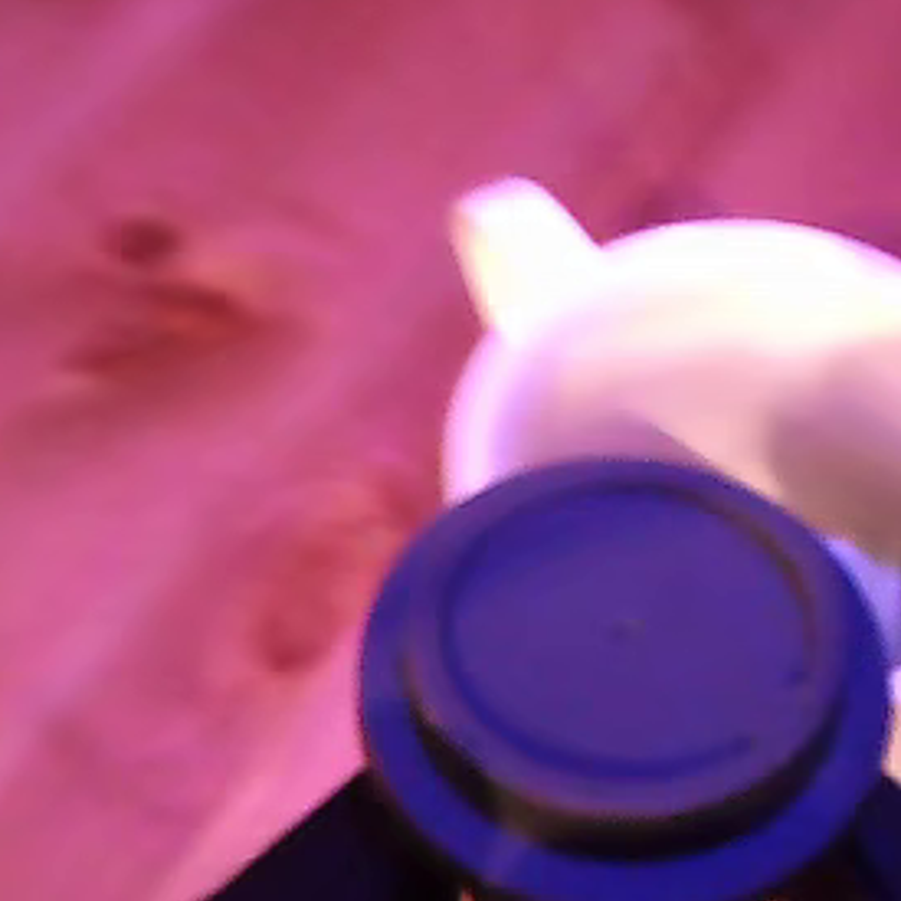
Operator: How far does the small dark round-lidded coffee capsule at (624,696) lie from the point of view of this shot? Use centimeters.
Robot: 9.2 cm
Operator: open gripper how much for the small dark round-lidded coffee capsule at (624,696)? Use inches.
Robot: 1.2 in
